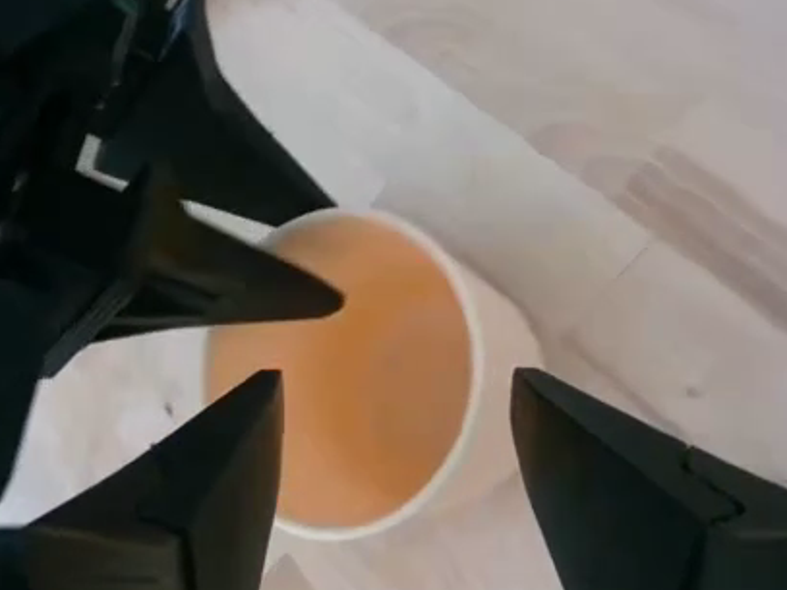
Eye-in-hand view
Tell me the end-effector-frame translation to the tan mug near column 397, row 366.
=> 0.010 m to the right, then 0.051 m down, then 0.113 m forward
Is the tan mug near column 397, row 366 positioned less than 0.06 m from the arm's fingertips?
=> no
